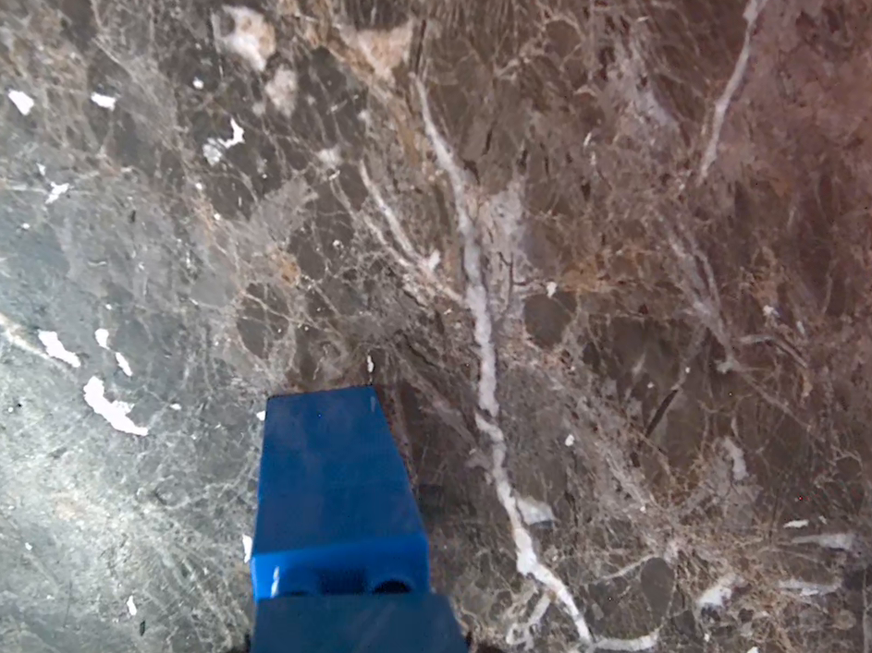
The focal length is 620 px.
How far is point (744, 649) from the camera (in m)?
0.222
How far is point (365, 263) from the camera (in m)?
0.176
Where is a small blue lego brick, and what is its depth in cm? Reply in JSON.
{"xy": [338, 525], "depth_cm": 12.0}
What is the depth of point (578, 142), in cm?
17.5
